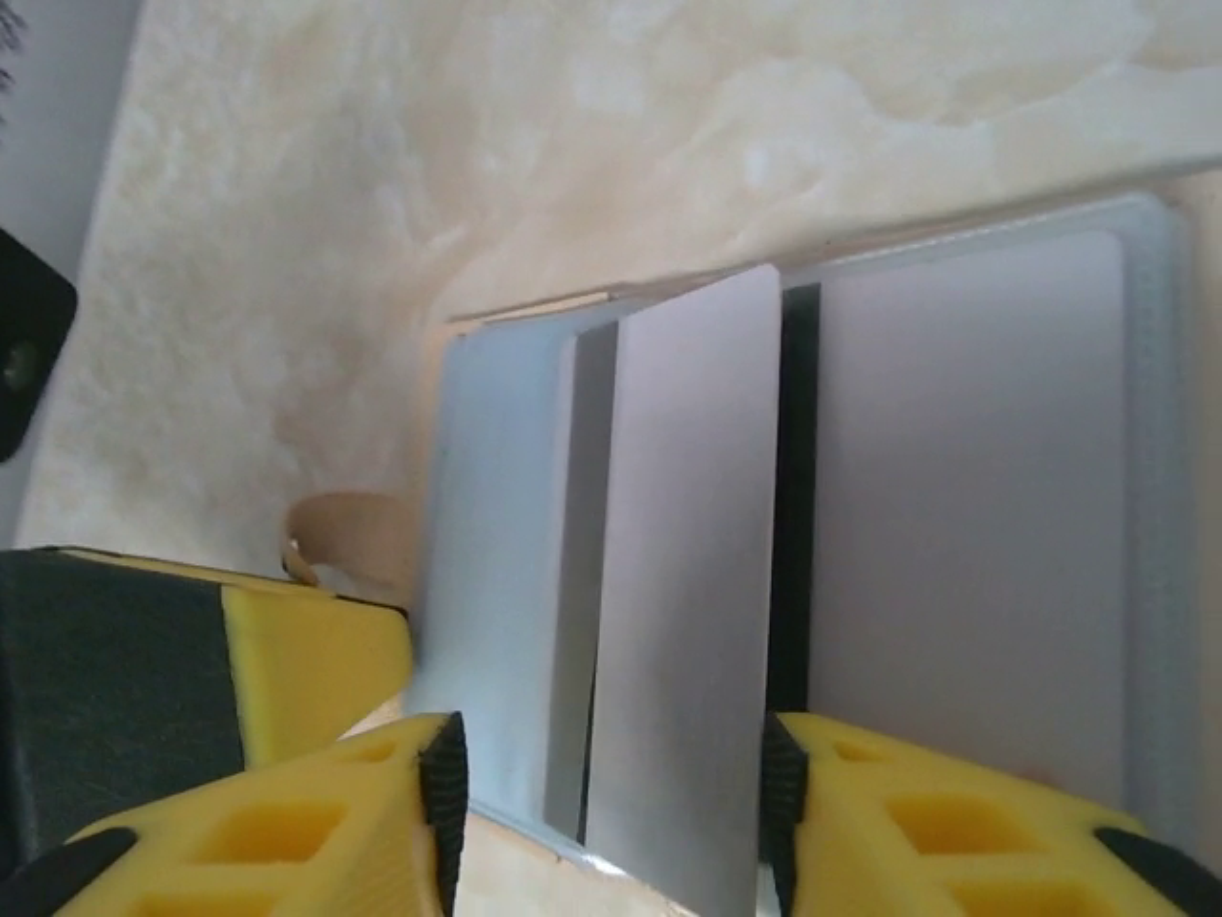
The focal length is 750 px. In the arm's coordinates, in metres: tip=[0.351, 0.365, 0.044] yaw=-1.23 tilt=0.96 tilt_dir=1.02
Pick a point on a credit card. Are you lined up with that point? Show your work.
Credit card: pixel (678, 574)
Spot straight below the gripper: (680, 740)
Offset right in the image ≈ -0.001 m
Offset up in the image ≈ 0.022 m
Image right, in the arm's axes = (cos(yaw), sin(yaw)) = (cos(-1.23), sin(-1.23)) = (0.334, -0.942)
Image up, in the arm's axes = (-sin(yaw), cos(yaw)) = (0.942, 0.334)
Move = offset right * image right + offset up * image up = -0.001 * (0.334, -0.942) + 0.022 * (0.942, 0.334) = (0.020, 0.008) m
Goal = tip + move = (0.351, 0.365) + (0.020, 0.008) = (0.371, 0.373) m
Distance to move = sqrt(0.020^2 + 0.008^2) = 0.022 m
Lined up (within 0.02 m)? 0.022 >= 0.02, so no
